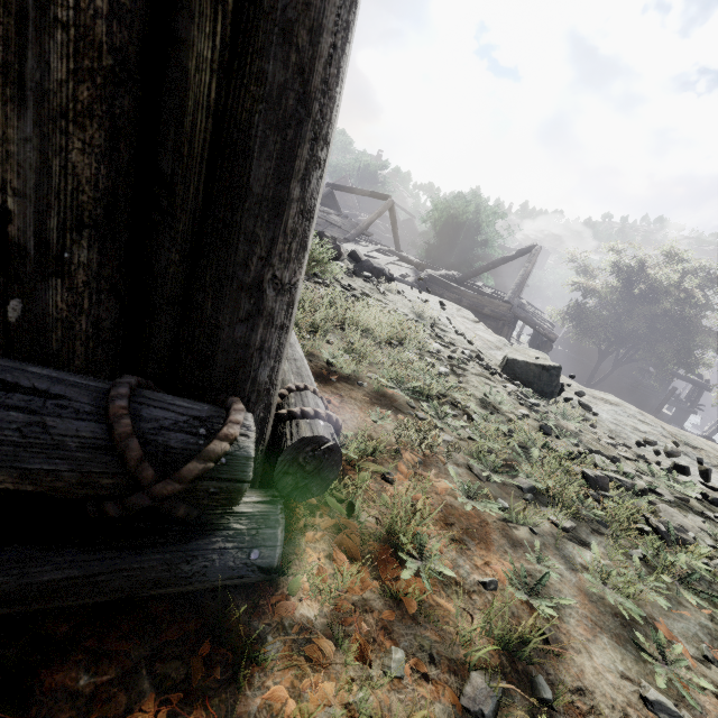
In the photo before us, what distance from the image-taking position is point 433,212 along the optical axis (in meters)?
31.0

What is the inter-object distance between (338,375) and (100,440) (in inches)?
70.5

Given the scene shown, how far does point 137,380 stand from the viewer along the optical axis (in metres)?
0.76

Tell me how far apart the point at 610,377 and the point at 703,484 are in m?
38.4

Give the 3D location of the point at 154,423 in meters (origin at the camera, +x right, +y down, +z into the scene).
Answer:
(-0.41, 0.13, 0.72)

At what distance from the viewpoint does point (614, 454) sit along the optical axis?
3.09 metres

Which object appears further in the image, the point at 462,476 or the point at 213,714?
the point at 462,476

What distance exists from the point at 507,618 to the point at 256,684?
0.74 meters

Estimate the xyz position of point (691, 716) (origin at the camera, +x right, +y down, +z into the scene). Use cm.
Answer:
(103, 111, 112)

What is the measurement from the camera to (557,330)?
43.7 meters

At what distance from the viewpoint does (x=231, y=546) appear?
88 cm

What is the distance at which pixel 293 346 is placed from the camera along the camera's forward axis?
6.20ft

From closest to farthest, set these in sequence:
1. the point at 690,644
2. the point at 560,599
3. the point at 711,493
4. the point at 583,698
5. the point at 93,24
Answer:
the point at 93,24 < the point at 583,698 < the point at 560,599 < the point at 690,644 < the point at 711,493

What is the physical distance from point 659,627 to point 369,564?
1151mm

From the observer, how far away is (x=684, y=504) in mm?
2623

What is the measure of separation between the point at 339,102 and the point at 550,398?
4.08 metres

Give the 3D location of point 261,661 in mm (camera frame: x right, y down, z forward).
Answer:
(-238, 740, 879)

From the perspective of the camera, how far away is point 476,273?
784 inches

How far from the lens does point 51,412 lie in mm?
630

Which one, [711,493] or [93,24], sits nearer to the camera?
[93,24]

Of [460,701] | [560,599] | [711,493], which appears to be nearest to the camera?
[460,701]

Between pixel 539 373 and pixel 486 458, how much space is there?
245cm

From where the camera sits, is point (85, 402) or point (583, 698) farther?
point (583, 698)
